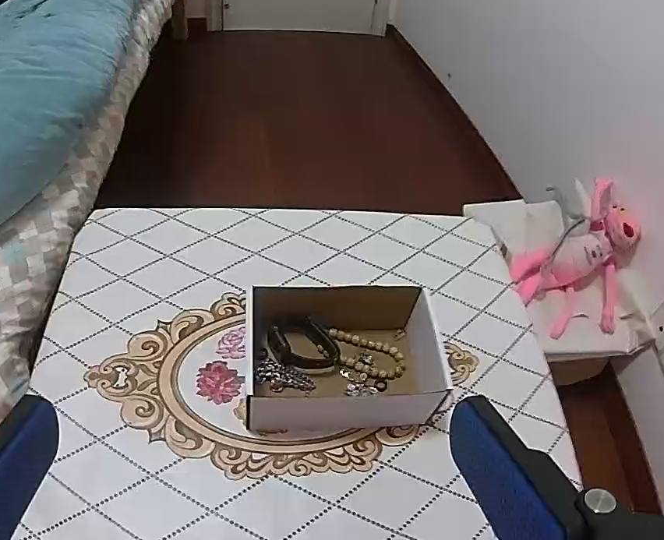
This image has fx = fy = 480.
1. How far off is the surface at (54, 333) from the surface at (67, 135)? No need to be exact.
about 0.29 m
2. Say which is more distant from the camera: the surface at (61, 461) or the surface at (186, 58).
the surface at (186, 58)
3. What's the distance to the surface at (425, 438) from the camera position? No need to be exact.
about 0.44 m
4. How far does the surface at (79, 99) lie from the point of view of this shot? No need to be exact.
about 0.59 m
